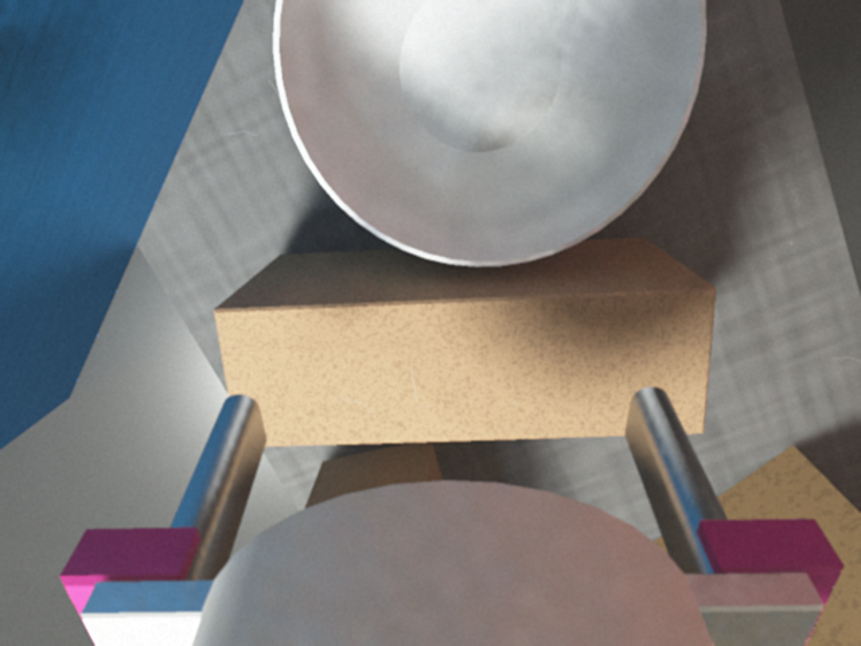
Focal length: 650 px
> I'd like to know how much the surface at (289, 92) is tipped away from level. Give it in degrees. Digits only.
87
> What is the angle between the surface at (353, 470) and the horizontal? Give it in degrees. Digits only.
90
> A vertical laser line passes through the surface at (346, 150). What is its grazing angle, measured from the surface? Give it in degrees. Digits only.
23
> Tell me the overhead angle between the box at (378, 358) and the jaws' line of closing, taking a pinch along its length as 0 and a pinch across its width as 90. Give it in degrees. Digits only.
2
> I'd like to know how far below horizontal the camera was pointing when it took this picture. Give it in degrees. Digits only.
71
